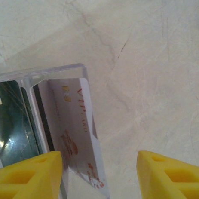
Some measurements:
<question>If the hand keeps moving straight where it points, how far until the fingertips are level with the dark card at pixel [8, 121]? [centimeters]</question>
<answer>around 2.6 centimeters</answer>
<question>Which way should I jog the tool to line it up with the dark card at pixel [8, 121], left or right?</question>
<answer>left</answer>
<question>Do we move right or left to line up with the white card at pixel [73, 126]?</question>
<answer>left</answer>
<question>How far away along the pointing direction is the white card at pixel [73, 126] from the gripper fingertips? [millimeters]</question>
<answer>around 35 millimeters</answer>
